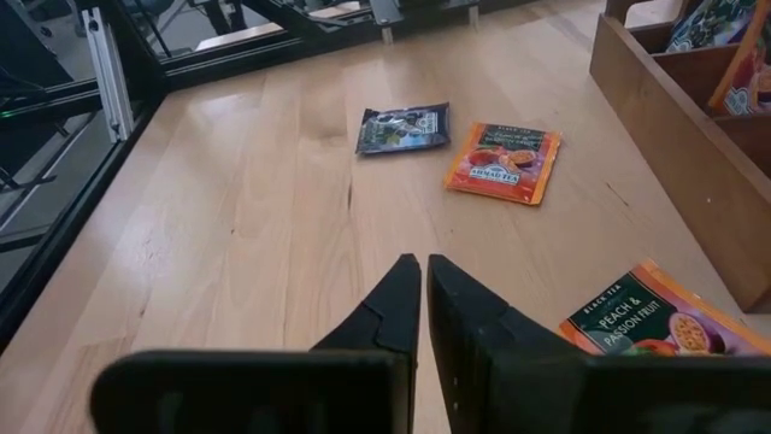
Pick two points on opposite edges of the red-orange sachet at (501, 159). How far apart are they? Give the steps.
Actual size ≈ 6.3 cm
Edge pixels: (460, 151), (551, 170)
Size in the image = √((551 − 460)² + (170 − 151)²) = 93 px
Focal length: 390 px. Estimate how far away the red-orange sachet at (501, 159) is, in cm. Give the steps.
Depth = focal length × actual size ÷ size in the image = 390 × 6.3 ÷ 93 = 26.4 cm
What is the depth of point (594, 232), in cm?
21.9
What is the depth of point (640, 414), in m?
0.036
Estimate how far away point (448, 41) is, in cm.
44.5
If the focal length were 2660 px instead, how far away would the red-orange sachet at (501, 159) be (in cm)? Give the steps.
Depth = focal length × actual size ÷ size in the image = 2660 × 6.3 ÷ 93 = 180.2 cm
